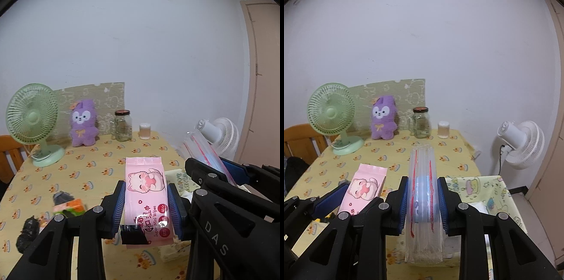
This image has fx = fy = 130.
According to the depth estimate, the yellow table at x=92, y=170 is 43 cm from the camera.
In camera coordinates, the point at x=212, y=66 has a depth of 70 cm.
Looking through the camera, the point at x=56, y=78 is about 52 cm away.
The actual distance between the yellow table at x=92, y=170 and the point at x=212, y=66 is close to 93 cm.
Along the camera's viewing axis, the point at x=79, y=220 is 6 cm out.
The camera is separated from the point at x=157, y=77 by 66 cm.
